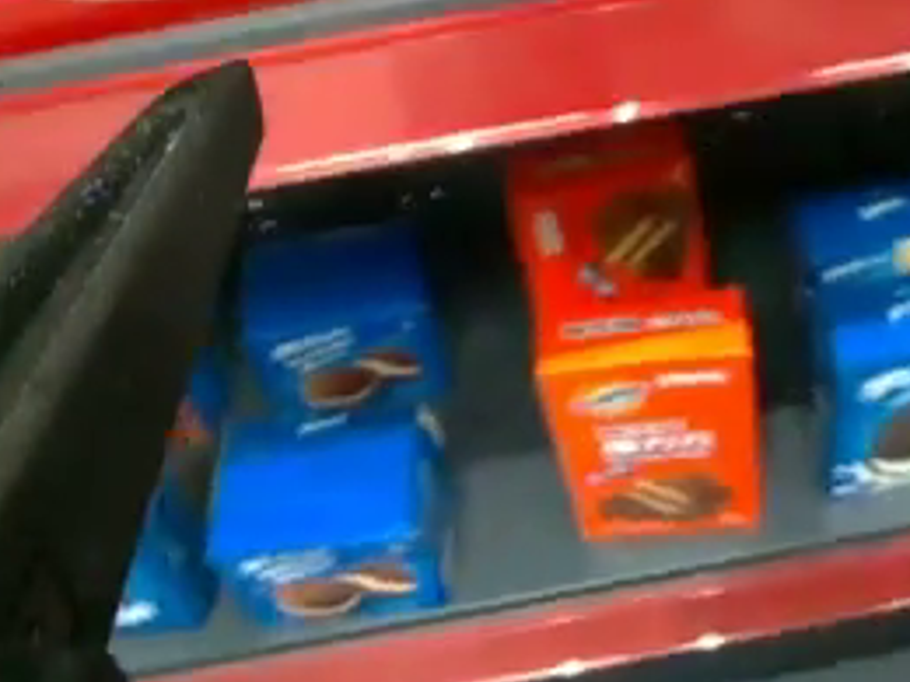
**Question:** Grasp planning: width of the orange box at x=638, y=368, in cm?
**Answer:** 12 cm.

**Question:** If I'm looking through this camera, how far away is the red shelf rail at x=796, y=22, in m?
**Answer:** 0.36 m.

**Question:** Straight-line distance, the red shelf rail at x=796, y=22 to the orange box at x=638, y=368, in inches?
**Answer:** 12 in.

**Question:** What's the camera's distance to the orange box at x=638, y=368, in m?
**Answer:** 0.63 m.

